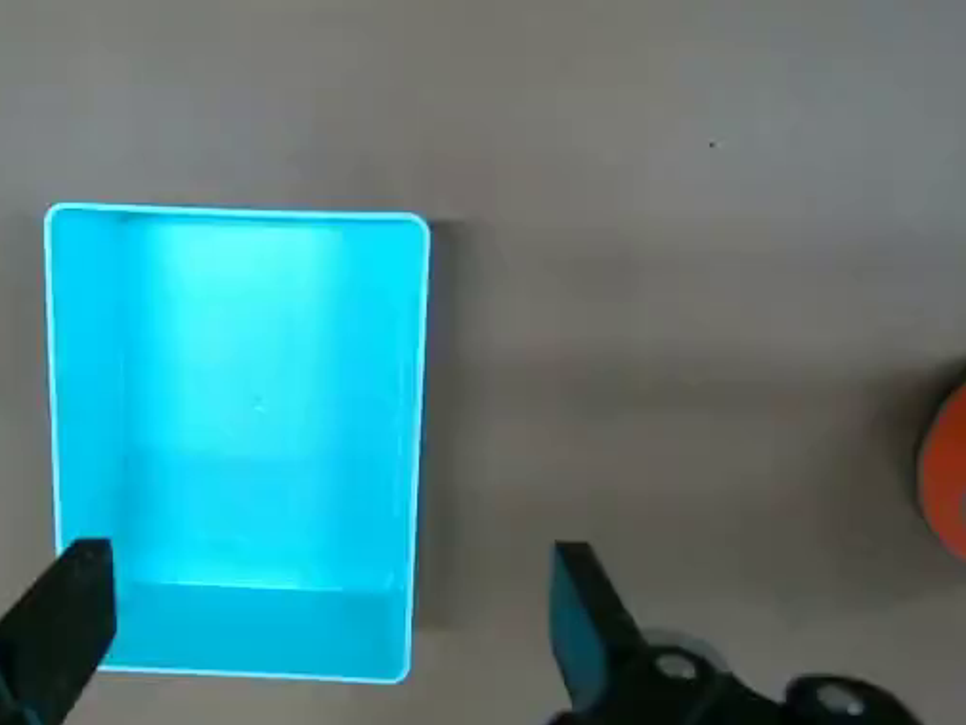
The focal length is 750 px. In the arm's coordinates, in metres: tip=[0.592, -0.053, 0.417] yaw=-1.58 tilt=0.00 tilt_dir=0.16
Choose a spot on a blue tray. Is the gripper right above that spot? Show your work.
Blue tray: pixel (240, 349)
Going straight down, the gripper lands at: (374, 311)
Error right in the image ≈ -0.104 m
Error up in the image ≈ -0.030 m
Image right, in the arm's axes = (cos(yaw), sin(yaw)) = (cos(-1.58), sin(-1.58)) = (-0.009, -1.000)
Image up, in the arm's axes = (-sin(yaw), cos(yaw)) = (1.000, -0.009)
Move = error right * image right + error up * image up = -0.104 * (-0.009, -1.000) + (-0.030) * (1.000, -0.009) = (-0.029, 0.104) m
New position = tip + move = (0.592, -0.053) + (-0.029, 0.104) = (0.563, 0.051) m
Length of the move = sqrt((-0.029)^2 + 0.104^2) = 0.108 m
Lined up (within 0.02 m)? 0.108 >= 0.02, so no
